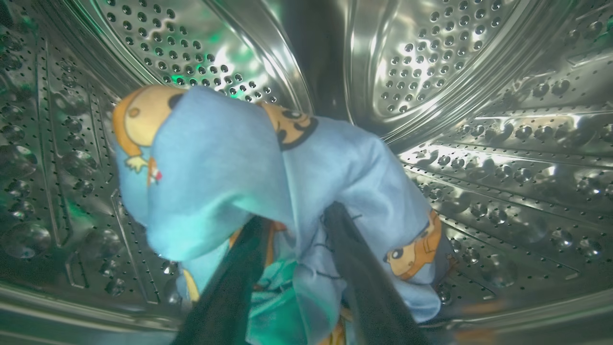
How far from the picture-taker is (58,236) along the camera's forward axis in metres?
0.156

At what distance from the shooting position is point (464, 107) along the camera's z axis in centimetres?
25.4

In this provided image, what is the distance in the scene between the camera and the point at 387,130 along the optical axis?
0.301m

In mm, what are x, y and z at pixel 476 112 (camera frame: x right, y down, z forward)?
(185, -60, 247)

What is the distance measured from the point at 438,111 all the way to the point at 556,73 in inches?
4.10

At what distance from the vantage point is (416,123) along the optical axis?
0.288 m

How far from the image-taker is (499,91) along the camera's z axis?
22.8cm

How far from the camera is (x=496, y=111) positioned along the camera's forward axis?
0.752 feet

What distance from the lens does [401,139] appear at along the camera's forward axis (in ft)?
0.989

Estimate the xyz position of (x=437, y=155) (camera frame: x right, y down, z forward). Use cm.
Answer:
(15.4, -1.4, 27.1)

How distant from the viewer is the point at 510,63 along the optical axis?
215 millimetres

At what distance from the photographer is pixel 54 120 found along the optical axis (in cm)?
18.2

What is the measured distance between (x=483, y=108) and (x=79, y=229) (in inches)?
15.11

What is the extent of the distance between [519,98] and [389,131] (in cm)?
13.1

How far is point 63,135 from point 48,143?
0.050 feet

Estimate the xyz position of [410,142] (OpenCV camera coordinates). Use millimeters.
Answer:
(134, -32, 298)
